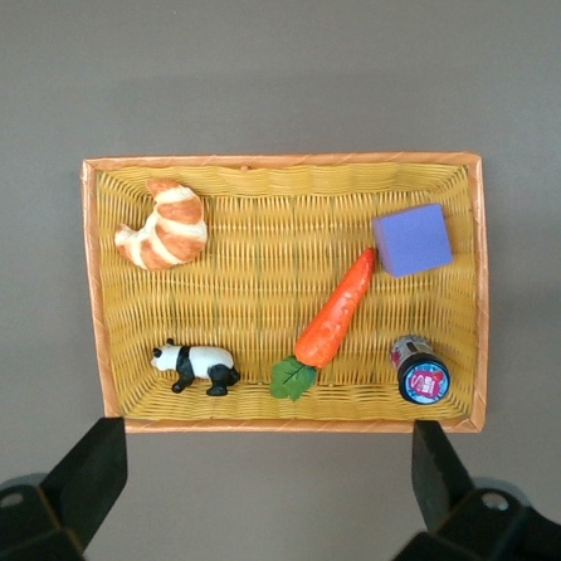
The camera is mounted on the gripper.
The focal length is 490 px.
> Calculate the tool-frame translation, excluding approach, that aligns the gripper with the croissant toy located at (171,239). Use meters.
Left 0.121 meters, then up 0.058 meters.
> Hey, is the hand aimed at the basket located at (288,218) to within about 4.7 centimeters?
No.
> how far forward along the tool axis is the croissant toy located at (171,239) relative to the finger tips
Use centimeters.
33.9 centimeters.
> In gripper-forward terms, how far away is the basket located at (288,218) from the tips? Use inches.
15.1 inches.
